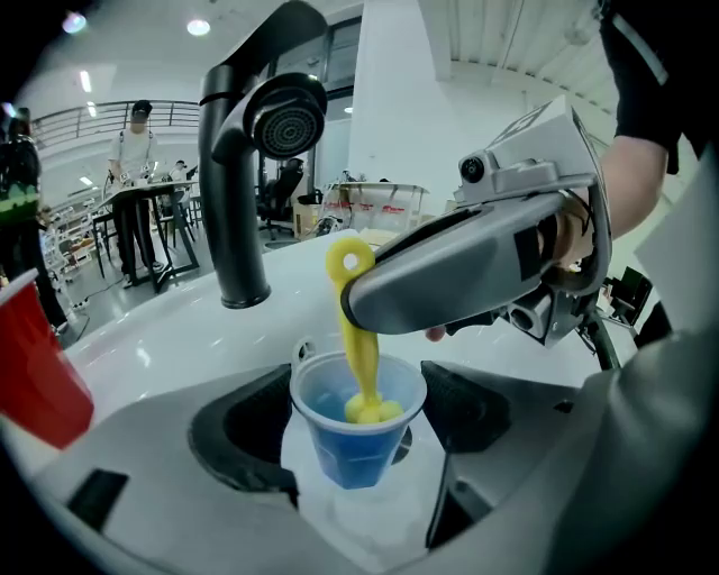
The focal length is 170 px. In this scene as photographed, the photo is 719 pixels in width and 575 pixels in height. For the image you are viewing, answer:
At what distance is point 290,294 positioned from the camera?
0.159 m

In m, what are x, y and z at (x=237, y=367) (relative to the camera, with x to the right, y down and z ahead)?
(-0.075, 0.053, 0.088)

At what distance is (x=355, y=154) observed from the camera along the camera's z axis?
2.131 metres

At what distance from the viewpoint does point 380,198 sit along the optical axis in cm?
205.0

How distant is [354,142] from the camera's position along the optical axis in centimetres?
205.3

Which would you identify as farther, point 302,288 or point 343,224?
point 343,224

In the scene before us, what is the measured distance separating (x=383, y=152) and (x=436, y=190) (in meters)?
0.892

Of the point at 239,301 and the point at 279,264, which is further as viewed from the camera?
the point at 279,264

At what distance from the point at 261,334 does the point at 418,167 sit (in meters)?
2.518

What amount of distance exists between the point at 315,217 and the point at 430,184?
60.81 inches

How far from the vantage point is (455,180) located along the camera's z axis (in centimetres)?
176.3

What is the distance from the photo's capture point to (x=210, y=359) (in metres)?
0.083

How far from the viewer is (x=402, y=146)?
1847mm

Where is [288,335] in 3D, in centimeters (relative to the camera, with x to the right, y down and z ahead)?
(-5.3, 4.0, 12.3)

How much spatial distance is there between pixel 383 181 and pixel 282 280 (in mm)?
1945

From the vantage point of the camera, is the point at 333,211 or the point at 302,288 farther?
the point at 333,211

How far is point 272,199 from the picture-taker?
6.409 feet
